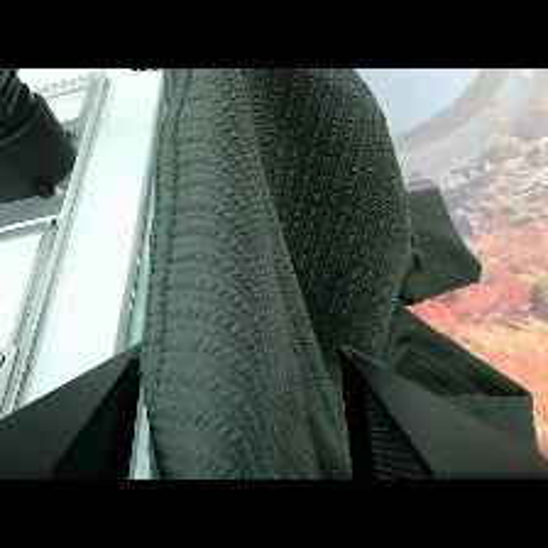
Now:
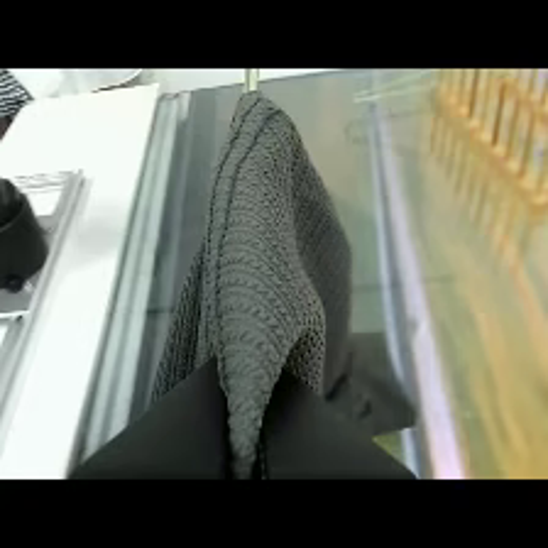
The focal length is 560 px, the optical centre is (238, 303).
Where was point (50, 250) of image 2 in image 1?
[78, 152]
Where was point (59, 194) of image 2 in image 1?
[84, 97]
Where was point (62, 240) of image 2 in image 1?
[91, 141]
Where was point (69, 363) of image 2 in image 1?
[105, 260]
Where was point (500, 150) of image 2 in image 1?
out of view
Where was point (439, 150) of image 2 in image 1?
out of view
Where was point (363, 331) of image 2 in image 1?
[413, 185]
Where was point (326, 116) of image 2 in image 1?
out of view
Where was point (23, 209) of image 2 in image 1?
[40, 109]
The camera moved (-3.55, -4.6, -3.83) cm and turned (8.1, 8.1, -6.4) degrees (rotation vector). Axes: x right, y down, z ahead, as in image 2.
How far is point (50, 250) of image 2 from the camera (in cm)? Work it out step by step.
Match in image 1: (78, 152)
Lens distortion: small
Without the rotation = (78, 152) rotated by (-8.1, -8.1, 6.4) degrees = (9, 208)
Disparity in y = 208 − 250 = -42 px
Pixels from centre = 208 − 303 = -95 px
Depth = (focal length × move down − pixels from centre × move ahead) ÷ disparity = (560 × (-4.6) − (-95) × (-3.83)) ÷ (-42) = (-2576 − 363.85) ÷ (-42) = -2939.85 ÷ (-42) = 70.0 cm
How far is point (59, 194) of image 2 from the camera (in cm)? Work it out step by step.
Match in image 1: (84, 97)
Lens distortion: small
Without the rotation = (84, 97) rotated by (-8.1, -8.1, 6.4) degrees = (24, 156)
Disparity in y = 156 − 194 = -38 px
Pixels from centre = 156 − 303 = -147 px
Depth = (focal length × move down − pixels from centre × move ahead) ÷ disparity = (560 × (-4.6) − (-147) × (-3.83)) ÷ (-38) = (-2576 − 563.01) ÷ (-38) = -3139.01 ÷ (-38) = 82.6 cm
